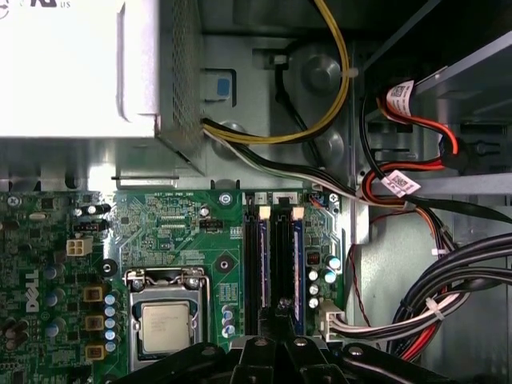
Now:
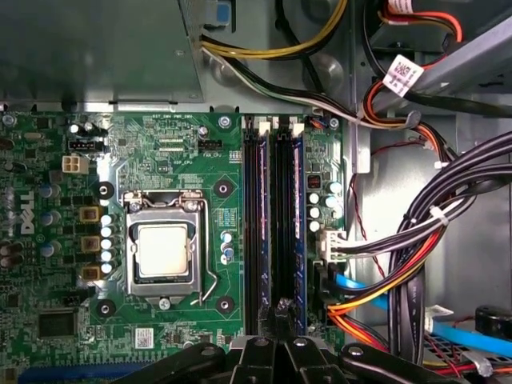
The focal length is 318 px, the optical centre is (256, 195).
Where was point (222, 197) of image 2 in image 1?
[223, 272]
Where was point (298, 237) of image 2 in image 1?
[297, 317]
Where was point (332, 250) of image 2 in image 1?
[331, 330]
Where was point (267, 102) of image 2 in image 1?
[268, 175]
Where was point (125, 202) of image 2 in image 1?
[128, 280]
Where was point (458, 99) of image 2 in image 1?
[454, 202]
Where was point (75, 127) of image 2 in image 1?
[79, 211]
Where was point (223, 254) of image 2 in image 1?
[224, 329]
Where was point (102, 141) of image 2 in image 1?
[105, 219]
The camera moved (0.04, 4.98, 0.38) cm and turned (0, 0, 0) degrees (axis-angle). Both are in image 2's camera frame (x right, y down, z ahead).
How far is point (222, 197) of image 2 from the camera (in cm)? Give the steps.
In image 1: (223, 272)
Lens distortion: small
Without the rotation = (223, 272) rotated by (0, 0, 0) degrees = (223, 272)
Shift in y = 272 − 197 = 75 px
Pixels from centre = 272 − 195 = 77 px
Depth = (focal length × move down − pixels from centre × move ahead) / shift = (318 × 4.98 − 77 × 0.38) / 75 = (1583.64 − 29.26) / 75 = 1554.38 / 75 = 20.7 cm
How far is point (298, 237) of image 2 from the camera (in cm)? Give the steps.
In image 1: (297, 317)
Lens distortion: small
Without the rotation = (297, 317) rotated by (0, 0, 0) degrees = (297, 317)
Shift in y = 317 − 237 = 80 px
Pixels from centre = 317 − 195 = 122 px
Depth = (focal length × move down − pixels from centre × move ahead) / shift = (318 × 4.98 − 122 × 0.38) / 80 = (1583.64 − 46.36) / 80 = 1537.28 / 80 = 19.2 cm
